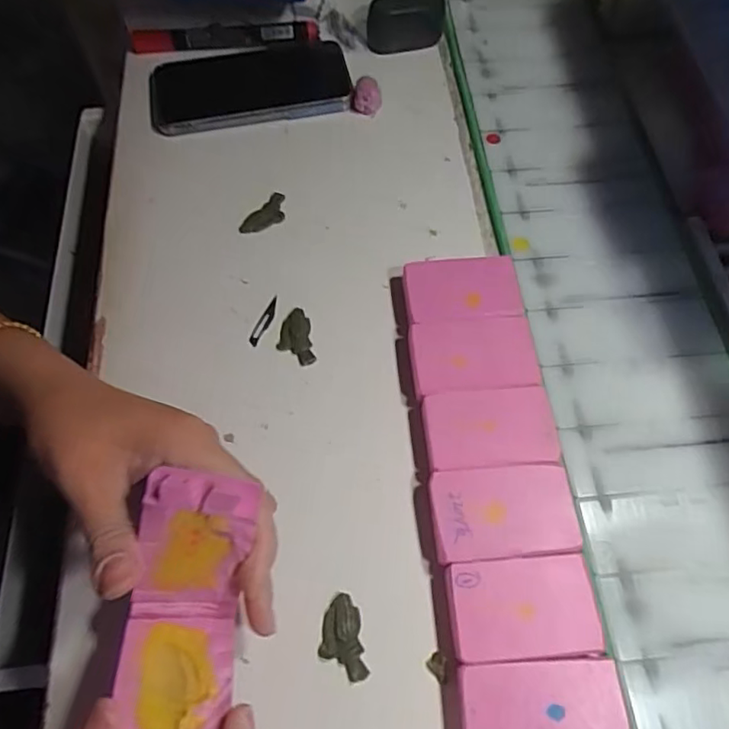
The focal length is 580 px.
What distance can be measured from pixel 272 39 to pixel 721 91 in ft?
1.075

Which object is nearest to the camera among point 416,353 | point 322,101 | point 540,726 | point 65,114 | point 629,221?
point 540,726

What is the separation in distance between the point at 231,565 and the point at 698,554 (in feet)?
0.754

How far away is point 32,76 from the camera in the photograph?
1216 millimetres

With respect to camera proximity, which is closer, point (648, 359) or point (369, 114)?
point (648, 359)

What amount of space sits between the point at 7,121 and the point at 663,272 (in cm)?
149.3

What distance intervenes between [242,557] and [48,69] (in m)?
1.329

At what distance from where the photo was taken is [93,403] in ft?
0.871

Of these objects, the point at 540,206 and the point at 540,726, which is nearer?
the point at 540,726

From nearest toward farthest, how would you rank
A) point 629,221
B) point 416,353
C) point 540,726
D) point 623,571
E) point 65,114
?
point 540,726, point 623,571, point 416,353, point 629,221, point 65,114

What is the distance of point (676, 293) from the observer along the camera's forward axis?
1.175 ft

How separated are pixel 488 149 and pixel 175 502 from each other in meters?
0.326

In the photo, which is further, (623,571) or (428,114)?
(428,114)

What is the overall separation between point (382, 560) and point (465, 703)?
0.241ft

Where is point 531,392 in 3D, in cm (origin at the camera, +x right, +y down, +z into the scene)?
(9.2, 1.5, 31.8)

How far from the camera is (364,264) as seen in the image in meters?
0.373

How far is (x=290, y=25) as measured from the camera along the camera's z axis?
46.2 cm

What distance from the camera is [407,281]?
0.349 m

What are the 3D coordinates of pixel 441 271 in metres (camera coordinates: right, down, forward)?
(0.047, -0.057, 0.351)

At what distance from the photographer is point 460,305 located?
338mm

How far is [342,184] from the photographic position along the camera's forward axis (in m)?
0.405

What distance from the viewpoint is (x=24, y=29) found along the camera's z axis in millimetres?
1111

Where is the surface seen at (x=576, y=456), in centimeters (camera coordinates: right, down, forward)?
(11.5, 5.0, 31.1)
